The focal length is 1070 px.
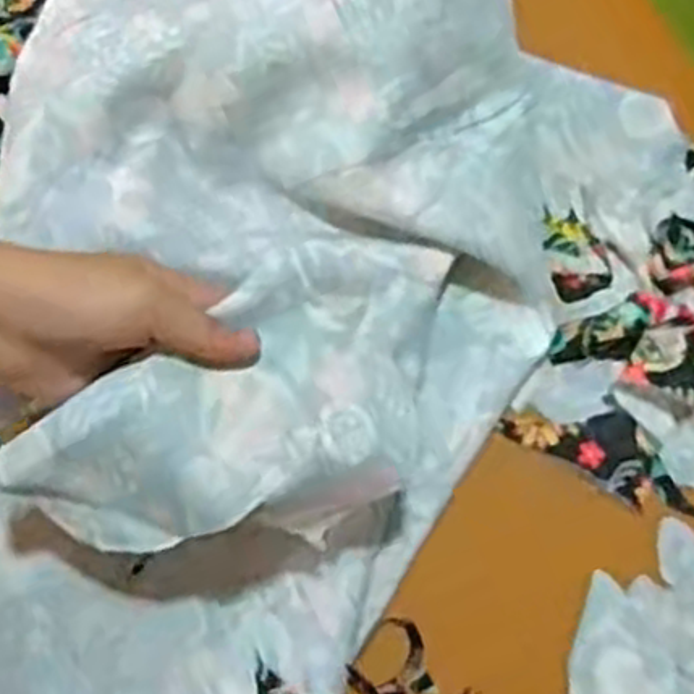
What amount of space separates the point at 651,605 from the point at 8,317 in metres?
0.351

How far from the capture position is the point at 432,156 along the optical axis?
52.8 cm

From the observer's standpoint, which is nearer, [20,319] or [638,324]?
[20,319]

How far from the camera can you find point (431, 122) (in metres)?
0.531

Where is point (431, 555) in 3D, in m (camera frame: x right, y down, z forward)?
(0.040, 0.104, 0.557)

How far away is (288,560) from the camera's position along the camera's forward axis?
1.724 feet

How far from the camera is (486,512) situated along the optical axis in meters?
0.566

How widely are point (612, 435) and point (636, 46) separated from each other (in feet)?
1.468

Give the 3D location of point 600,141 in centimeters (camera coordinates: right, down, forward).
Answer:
(13.4, -11.1, 59.2)

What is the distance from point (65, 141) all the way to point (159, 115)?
0.049 meters

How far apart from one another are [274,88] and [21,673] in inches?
12.20

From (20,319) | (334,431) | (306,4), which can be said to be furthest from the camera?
(306,4)

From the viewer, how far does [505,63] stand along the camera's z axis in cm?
54.7

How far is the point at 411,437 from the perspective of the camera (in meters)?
0.465

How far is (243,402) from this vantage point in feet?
1.420

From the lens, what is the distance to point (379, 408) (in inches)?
17.85

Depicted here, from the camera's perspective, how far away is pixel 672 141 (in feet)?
1.963

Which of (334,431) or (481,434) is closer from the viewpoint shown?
(334,431)

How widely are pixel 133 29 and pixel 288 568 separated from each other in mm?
272

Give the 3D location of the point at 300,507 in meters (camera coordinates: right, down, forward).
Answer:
(-0.021, 0.067, 0.458)

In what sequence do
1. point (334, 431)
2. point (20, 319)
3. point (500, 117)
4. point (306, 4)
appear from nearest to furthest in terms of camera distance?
point (20, 319)
point (334, 431)
point (306, 4)
point (500, 117)

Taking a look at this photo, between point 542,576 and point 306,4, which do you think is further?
point 542,576

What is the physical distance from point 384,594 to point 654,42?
57.5cm
